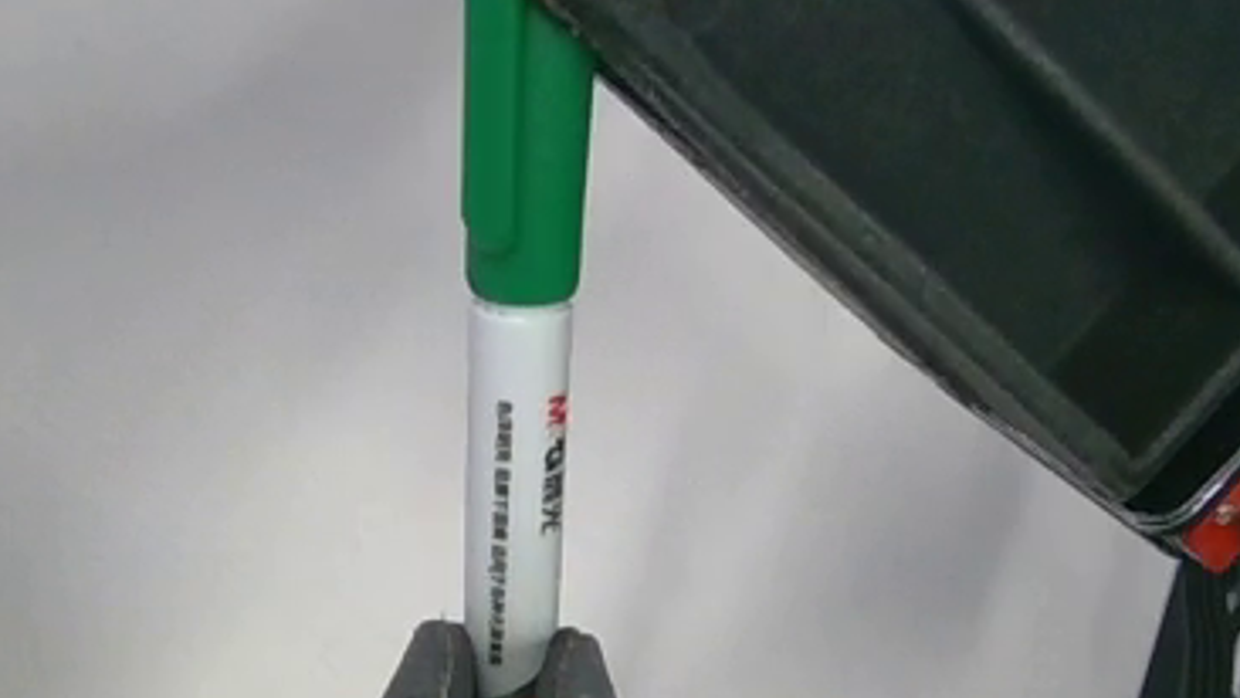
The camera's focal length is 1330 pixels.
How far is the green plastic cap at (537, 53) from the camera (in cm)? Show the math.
Actual size ≈ 1.0 cm
Opposite edges: (464, 53), (586, 54)
Apparent size = √((586 − 464)² + (54 − 53)²) = 122 px
Depth = focal length × actual size / apparent size = 1330 × 1.0 / 122 = 10.9 cm
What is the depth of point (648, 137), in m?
0.447
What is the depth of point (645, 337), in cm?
40.9
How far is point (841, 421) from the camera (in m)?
0.433
